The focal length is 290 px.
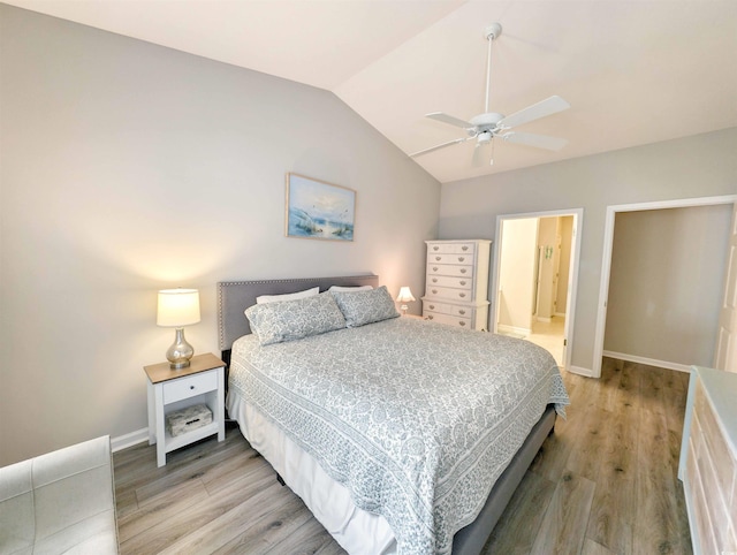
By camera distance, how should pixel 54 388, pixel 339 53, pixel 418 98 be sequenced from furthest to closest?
pixel 418 98, pixel 339 53, pixel 54 388

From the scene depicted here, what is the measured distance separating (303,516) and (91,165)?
2471 millimetres

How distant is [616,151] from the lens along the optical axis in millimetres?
3244

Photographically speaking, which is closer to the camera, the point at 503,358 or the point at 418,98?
the point at 503,358

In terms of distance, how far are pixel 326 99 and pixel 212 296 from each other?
7.51ft

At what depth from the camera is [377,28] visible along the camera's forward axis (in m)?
2.12

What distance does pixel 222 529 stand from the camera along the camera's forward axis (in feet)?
4.91

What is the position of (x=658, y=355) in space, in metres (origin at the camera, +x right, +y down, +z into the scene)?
(3.85, 1.03, 3.83)

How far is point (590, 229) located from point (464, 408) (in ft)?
10.8

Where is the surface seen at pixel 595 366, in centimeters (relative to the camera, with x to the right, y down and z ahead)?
(272, 107, 345)

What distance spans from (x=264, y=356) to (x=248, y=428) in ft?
1.91

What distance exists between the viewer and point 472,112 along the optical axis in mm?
2887

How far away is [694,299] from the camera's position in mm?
3490

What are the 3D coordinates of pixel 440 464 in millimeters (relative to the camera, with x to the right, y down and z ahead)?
(259, 673, 1037)

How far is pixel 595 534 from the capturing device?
1.49 meters

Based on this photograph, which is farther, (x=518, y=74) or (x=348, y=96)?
(x=348, y=96)

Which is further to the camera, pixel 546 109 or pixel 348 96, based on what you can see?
pixel 348 96

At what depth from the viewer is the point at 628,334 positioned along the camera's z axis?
13.3 ft

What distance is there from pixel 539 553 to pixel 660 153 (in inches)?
150

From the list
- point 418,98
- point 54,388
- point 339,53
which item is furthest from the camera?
point 418,98

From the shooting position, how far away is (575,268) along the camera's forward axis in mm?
3537

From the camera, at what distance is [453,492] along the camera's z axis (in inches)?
42.3

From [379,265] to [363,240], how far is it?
0.46m
